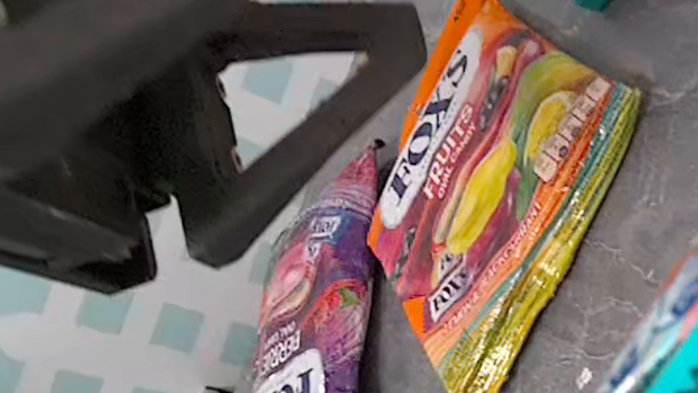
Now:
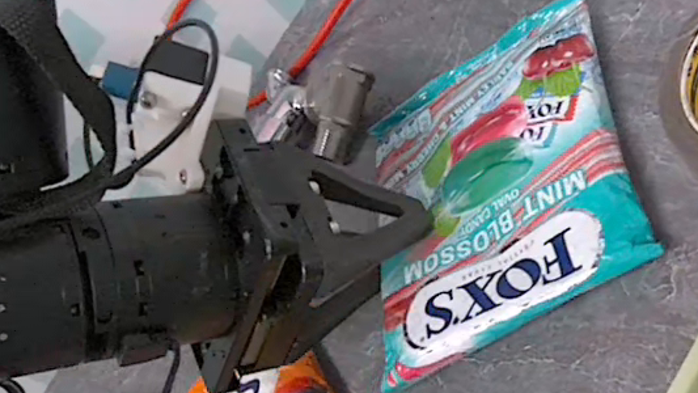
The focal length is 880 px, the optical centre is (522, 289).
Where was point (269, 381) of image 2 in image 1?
[473, 50]
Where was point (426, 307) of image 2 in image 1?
out of view
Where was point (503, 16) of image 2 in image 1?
out of view
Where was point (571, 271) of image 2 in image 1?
out of view
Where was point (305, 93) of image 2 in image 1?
out of view
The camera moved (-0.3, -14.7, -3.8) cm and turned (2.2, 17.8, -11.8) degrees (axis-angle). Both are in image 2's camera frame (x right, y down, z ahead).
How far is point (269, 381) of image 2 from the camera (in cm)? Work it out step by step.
Same point in image 1: (473, 50)
Lens distortion: small, but non-square pixels can throw off triangulation
Depth ≈ 43.3 cm
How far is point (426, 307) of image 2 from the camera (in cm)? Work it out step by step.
Same point in image 1: out of view, so can't triangulate
Depth ≈ 39.2 cm
